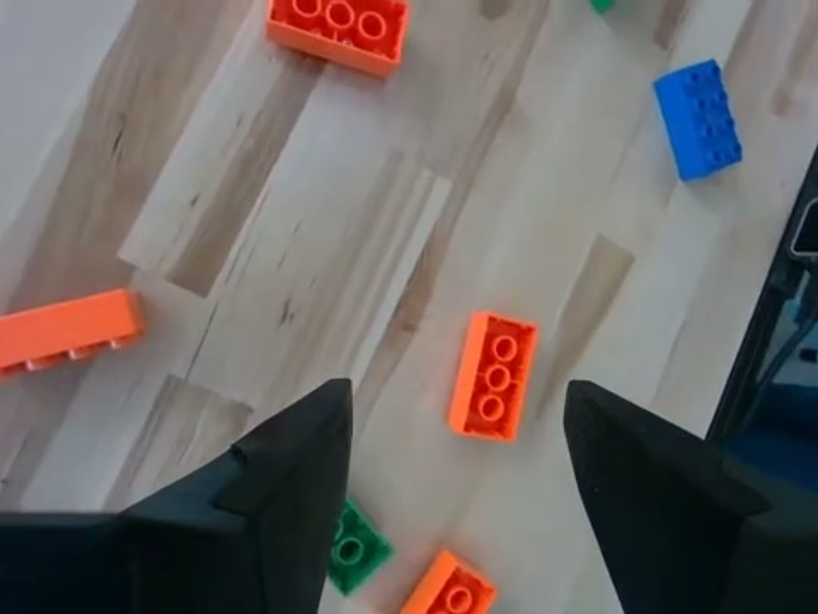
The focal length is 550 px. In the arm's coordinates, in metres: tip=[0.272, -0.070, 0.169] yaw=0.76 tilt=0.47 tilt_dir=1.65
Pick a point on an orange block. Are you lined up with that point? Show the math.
Orange block: pixel (491, 376)
Going straight down, the gripper lands at: (332, 353)
Gap right in the image ≈ 0.085 m
Gap up in the image ≈ -0.013 m
Image right, in the arm's axes = (cos(yaw), sin(yaw)) = (cos(0.76), sin(0.76)) = (0.725, 0.689)
Image up, in the arm's axes = (-sin(yaw), cos(yaw)) = (-0.689, 0.725)
Move = gap right × image right + gap up × image up = 0.085 × (0.725, 0.689) + (-0.013) × (-0.689, 0.725) = (0.071, 0.049) m
Target = tip + move = (0.272, -0.070) + (0.071, 0.049) = (0.343, -0.021) m
Length of the move = √(0.071² + 0.049²) = 0.086 m
Lined up (within 0.02 m)? 0.086 ≥ 0.02, so no
